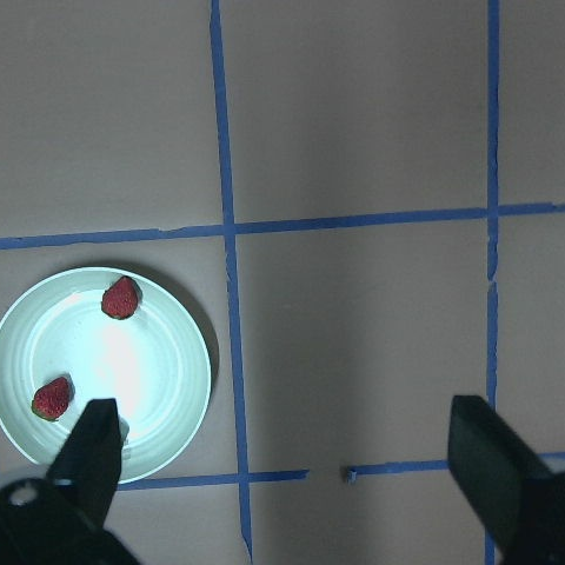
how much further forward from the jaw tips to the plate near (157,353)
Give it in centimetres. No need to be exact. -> 33 centimetres
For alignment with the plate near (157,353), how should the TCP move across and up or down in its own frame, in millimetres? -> 98 millimetres left, 98 millimetres down
